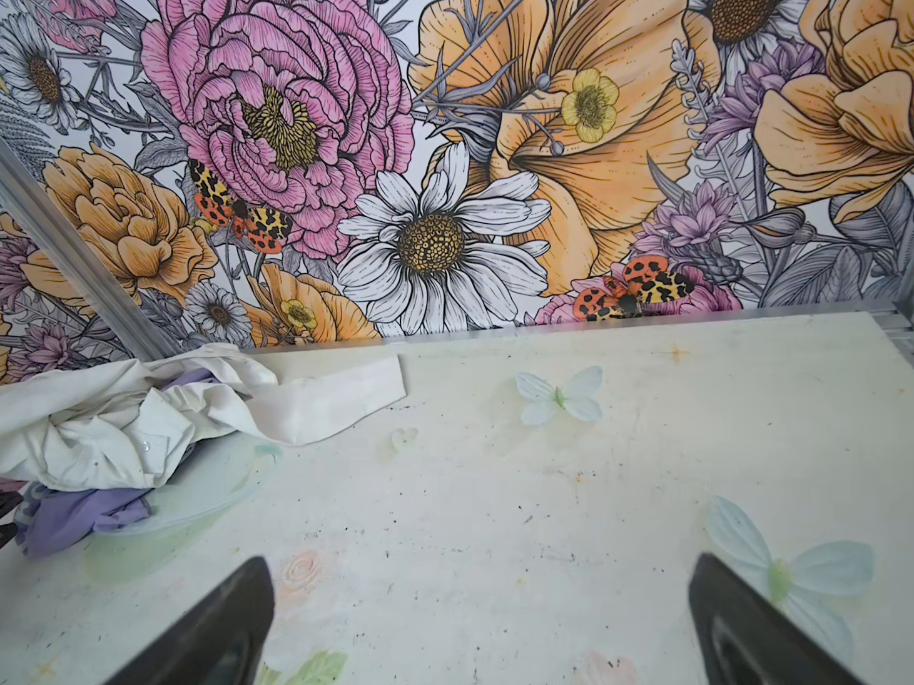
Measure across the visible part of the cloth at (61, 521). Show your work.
Real size ≈ 12.9 cm
Edge pixels: (14, 519), (124, 525)
Size in the image = sqrt((124 - 14)^2 + (525 - 519)^2) = 110 px
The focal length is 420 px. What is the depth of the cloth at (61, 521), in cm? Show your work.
Depth = focal length * real size / size in the image = 420 * 12.9 / 110 = 49.3 cm
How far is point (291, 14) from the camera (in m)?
0.455
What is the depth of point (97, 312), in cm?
76.0
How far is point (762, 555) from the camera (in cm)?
31.5
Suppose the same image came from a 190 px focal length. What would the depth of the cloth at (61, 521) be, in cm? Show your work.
Depth = focal length * real size / size in the image = 190 * 12.9 / 110 = 22.3 cm
